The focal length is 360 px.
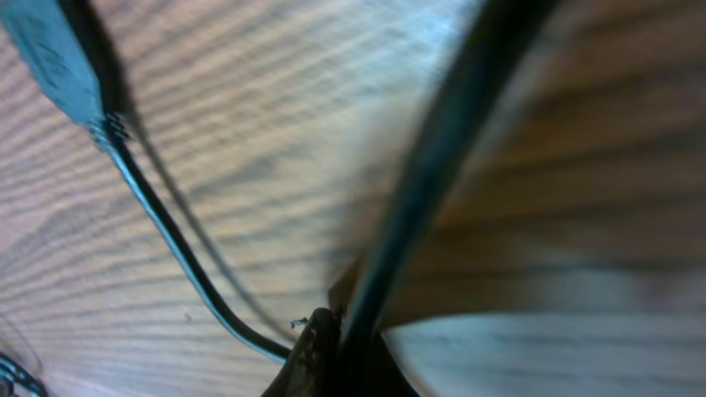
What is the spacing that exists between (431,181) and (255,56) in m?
0.043

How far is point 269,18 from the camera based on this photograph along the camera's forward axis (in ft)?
0.215

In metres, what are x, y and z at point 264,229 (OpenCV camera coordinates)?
(-0.023, 0.009, 0.095)

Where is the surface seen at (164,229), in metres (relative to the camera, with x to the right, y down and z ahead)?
(-0.057, 0.010, 0.110)

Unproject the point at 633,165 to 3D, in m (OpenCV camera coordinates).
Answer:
(0.043, -0.005, 0.054)

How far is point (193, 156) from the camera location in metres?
0.092

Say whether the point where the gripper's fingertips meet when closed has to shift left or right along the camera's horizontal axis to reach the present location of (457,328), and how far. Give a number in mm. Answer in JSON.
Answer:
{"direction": "right", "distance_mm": 26}

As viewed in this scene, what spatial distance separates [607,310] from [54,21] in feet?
0.430

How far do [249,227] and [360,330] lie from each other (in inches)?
1.61

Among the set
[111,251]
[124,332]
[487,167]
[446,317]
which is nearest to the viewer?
[487,167]

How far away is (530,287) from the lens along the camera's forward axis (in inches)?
2.82

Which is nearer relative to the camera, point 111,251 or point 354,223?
point 354,223

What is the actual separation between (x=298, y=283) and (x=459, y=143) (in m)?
0.061

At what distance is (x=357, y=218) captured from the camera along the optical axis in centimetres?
8.0

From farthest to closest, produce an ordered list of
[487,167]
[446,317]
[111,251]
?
[111,251], [446,317], [487,167]

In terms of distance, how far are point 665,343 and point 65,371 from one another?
347 mm

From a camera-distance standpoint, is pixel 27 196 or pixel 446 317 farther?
pixel 27 196

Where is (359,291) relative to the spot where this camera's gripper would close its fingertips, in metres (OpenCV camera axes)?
(0.003, -0.011, -0.003)

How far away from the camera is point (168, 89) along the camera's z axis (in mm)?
84

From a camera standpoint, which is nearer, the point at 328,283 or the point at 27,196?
the point at 328,283

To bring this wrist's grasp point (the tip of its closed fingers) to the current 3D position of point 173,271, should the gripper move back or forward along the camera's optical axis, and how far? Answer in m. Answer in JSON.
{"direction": "forward", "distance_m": 0.030}

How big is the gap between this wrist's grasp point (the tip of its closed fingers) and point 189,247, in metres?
0.057

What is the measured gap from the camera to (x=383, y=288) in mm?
88

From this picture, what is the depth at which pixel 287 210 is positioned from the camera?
0.288ft

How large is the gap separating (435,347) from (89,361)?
237mm

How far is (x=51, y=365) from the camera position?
0.271m

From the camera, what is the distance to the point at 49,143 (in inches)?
4.60
